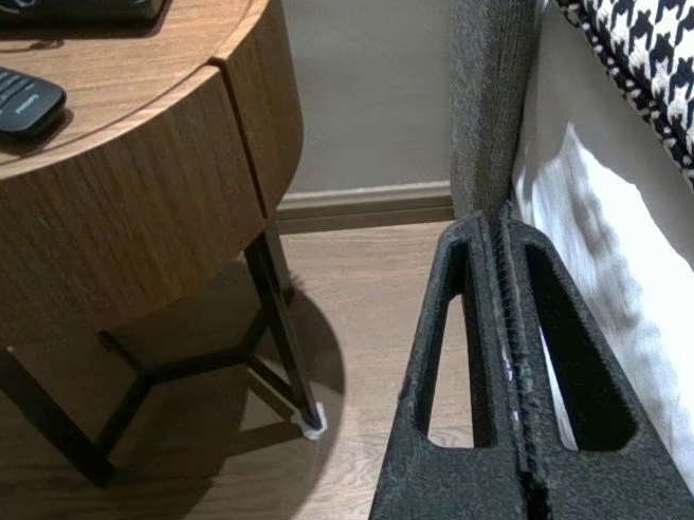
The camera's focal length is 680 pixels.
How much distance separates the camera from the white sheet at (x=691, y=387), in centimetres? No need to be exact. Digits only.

32

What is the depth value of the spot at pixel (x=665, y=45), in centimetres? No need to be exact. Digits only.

33

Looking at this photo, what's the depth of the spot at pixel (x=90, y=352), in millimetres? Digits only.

1052

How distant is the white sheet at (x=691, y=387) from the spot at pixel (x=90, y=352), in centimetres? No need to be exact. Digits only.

92

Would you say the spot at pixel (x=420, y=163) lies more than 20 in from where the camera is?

Yes

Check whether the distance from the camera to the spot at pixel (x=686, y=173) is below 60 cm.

Yes

